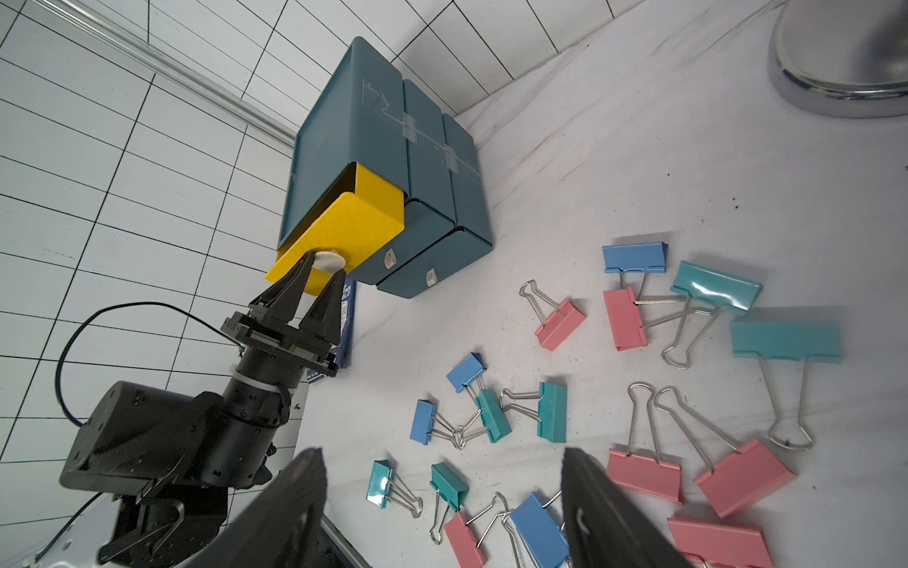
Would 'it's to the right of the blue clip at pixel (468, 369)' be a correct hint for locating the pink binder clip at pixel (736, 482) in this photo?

Yes

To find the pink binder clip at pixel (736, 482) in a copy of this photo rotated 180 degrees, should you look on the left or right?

Left

